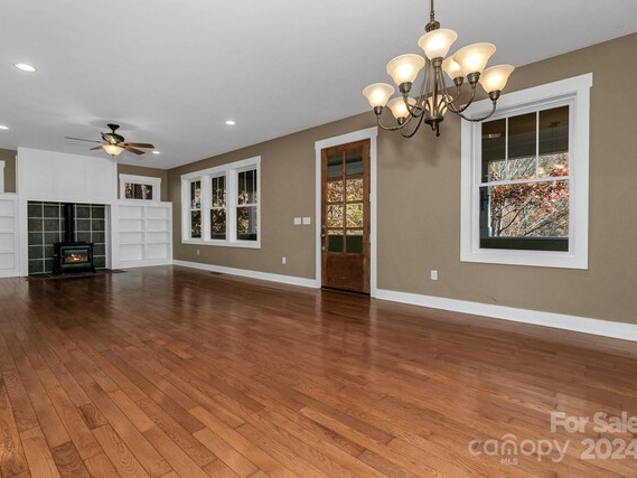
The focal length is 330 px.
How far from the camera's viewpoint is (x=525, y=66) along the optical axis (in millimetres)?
3563

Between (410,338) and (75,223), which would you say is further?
(75,223)

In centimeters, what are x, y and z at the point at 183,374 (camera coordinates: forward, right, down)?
(224, -94, 94)

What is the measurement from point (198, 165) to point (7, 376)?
21.8 feet

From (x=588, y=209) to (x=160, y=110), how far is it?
17.4ft

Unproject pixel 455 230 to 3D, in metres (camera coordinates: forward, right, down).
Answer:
(4.04, 1.65, -0.11)

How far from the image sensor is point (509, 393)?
6.73 feet

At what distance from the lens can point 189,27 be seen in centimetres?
277

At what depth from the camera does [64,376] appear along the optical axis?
217cm

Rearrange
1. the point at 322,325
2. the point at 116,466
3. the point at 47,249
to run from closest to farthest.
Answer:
the point at 116,466, the point at 322,325, the point at 47,249

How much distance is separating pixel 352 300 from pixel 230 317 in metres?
1.73

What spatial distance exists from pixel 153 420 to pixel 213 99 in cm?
387

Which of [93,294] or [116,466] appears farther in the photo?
[93,294]

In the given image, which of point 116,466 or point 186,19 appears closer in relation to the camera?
point 116,466

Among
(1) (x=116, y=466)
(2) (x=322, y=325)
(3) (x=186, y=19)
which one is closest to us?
(1) (x=116, y=466)

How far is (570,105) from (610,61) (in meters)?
0.44

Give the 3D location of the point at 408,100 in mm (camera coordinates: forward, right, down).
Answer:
(2609, 701, -1093)

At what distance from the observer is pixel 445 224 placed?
13.5 ft

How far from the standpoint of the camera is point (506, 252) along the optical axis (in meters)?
3.73

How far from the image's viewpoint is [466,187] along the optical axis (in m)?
3.93

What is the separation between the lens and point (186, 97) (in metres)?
4.26

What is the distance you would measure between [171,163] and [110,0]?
640 centimetres

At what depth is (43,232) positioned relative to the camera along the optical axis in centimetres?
717
